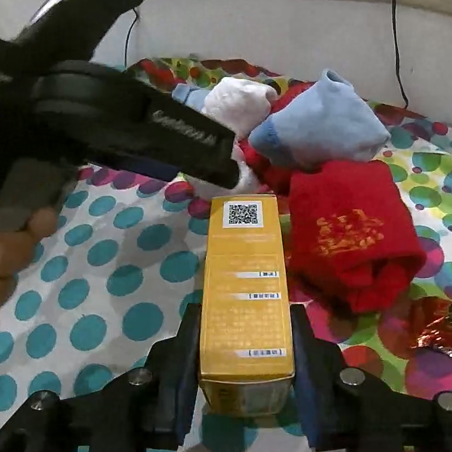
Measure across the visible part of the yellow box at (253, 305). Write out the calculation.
Actual size ≈ 2.8 cm
Edge pixels: (202, 305), (288, 305)
Size in the image = 288 − 202 = 86 px
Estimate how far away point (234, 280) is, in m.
0.109
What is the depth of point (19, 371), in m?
0.149
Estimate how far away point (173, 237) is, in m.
0.215
